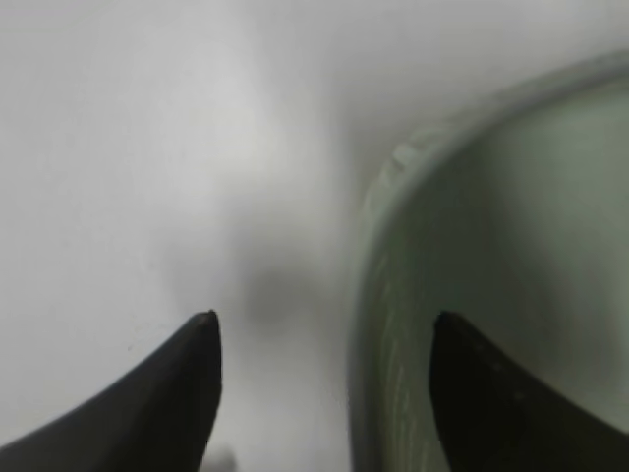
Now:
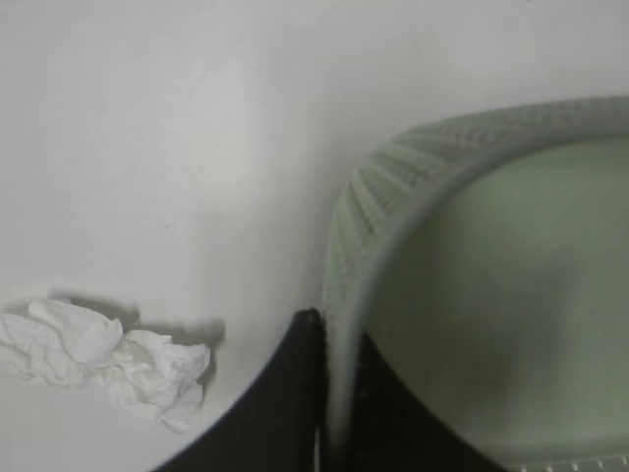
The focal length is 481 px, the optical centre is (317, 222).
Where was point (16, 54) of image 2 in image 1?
out of view
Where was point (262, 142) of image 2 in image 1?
[225, 220]
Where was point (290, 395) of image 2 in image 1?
on the gripper
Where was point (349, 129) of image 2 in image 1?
[337, 176]
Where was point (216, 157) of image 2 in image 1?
[171, 254]
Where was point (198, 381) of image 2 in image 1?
out of view
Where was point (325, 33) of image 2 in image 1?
[273, 55]
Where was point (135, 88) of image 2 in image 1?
[45, 190]
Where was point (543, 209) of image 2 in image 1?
out of view
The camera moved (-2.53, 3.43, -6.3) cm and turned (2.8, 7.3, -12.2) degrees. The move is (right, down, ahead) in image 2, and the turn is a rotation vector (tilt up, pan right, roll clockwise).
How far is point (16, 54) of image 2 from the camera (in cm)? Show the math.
In image 1: out of view, so can't triangulate
Depth by eye: about 20.2 cm
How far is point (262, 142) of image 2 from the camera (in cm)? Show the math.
In image 1: (225, 220)
Lens distortion: small
Without the rotation = (225, 220) rotated by (-2.8, -7.3, 12.2) degrees = (160, 217)
Shift in x = 160 - 262 = -102 px
Pixels from centre = 160 - 317 = -157 px
Depth = (focal length * move right - pixels from centre * move ahead) / shift = (481 * (-2.53) - (-157) * (-6.3)) / (-102) = (-1216.93 - 989.1) / (-102) = -2206.03 / (-102) = 21.6 cm
